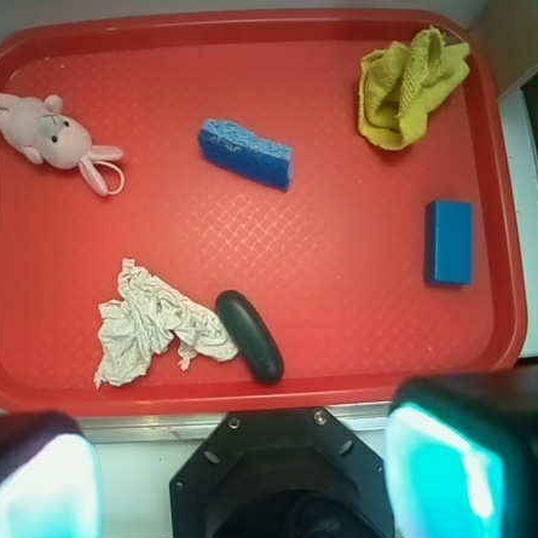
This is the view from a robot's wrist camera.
From the camera's spot, on which side of the rough blue sponge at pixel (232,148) should I tell someone to look for the blue block at pixel (450,218), right or left? right
Does nudging the rough blue sponge toward the right edge of the picture mean closing in on the blue block at pixel (450,218) sideways? yes
